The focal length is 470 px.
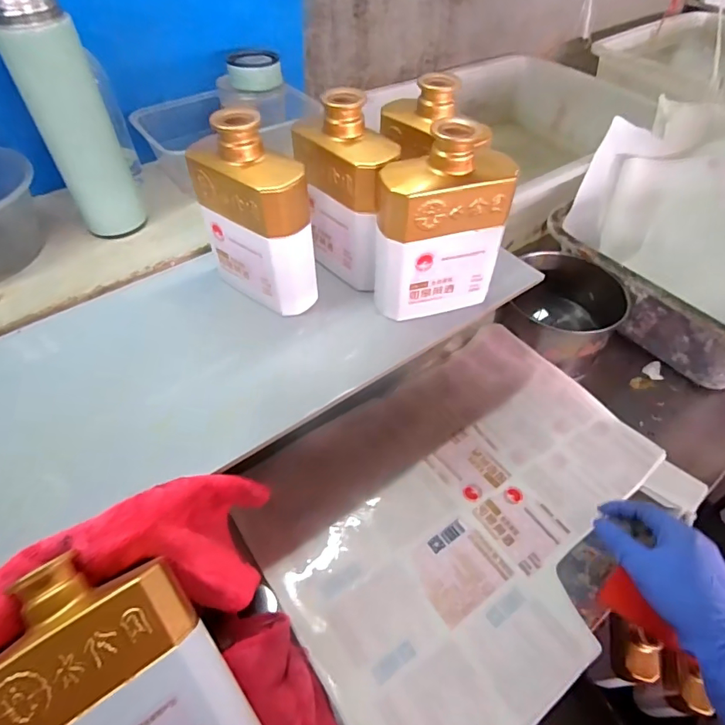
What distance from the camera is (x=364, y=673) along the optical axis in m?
0.362

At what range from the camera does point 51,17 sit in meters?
0.382

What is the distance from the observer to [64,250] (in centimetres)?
49.8

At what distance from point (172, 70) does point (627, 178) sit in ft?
1.964

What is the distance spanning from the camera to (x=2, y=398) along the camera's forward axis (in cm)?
44.6

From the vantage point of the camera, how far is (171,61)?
563 mm

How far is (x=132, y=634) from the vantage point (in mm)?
258

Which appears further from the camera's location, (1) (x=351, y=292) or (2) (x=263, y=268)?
(1) (x=351, y=292)

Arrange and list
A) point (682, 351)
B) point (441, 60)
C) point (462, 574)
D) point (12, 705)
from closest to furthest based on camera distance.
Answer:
1. point (12, 705)
2. point (462, 574)
3. point (682, 351)
4. point (441, 60)

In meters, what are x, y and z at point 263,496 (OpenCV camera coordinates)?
(-0.079, 0.107, 0.374)

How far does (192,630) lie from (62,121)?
1.451 feet

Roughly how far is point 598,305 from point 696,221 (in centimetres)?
19.6

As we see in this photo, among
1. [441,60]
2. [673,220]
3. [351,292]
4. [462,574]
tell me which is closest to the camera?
[462,574]

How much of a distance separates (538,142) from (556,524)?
79.9 cm

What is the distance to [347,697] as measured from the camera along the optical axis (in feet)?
1.150

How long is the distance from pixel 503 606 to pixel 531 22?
41.47 inches

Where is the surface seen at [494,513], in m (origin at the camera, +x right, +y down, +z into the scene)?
(0.127, 0.145, 0.450)

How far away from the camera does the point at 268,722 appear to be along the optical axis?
0.311m

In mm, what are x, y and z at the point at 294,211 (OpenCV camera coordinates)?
(-55, -123, 382)

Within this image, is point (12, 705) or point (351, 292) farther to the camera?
point (351, 292)

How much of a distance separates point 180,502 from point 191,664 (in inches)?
3.83

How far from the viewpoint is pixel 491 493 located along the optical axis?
0.463 meters

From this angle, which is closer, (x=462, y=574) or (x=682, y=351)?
(x=462, y=574)
